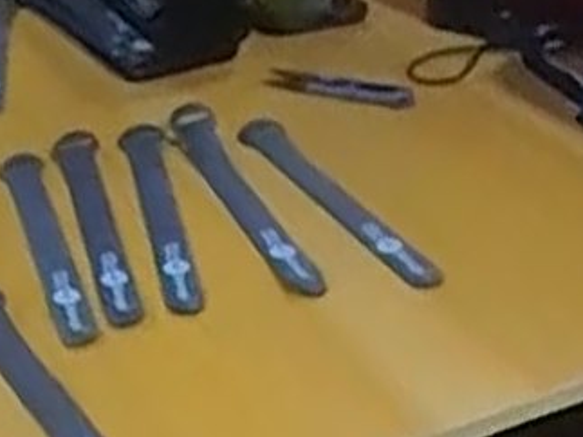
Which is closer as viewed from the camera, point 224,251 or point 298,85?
point 224,251

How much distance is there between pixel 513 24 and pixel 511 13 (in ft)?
0.039

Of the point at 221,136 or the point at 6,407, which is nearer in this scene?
the point at 6,407

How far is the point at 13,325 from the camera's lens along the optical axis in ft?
2.248

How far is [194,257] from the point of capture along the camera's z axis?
752 mm

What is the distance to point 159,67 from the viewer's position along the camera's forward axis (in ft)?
3.415

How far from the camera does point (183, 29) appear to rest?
104.0 cm

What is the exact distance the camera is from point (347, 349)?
0.746 meters

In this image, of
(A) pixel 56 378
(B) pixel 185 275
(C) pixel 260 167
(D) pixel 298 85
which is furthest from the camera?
(D) pixel 298 85

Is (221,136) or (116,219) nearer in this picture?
(116,219)

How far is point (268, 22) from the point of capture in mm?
1075

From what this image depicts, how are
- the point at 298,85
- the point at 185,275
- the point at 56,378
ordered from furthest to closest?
the point at 298,85 → the point at 185,275 → the point at 56,378

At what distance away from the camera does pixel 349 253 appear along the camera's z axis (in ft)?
2.428

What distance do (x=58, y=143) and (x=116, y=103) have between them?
7.2cm

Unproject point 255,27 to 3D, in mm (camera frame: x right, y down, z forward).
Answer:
(-28, -148, 1068)

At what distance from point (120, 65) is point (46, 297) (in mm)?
358

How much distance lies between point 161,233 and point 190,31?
31.2 cm

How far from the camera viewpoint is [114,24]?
1039 millimetres

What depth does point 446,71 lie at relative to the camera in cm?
102.3

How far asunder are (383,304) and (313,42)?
38.2cm

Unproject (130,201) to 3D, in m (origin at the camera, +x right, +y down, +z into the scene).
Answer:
(-0.096, -0.010, 0.818)

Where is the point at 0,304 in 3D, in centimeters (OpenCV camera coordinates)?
(-14.9, 4.4, 69.4)
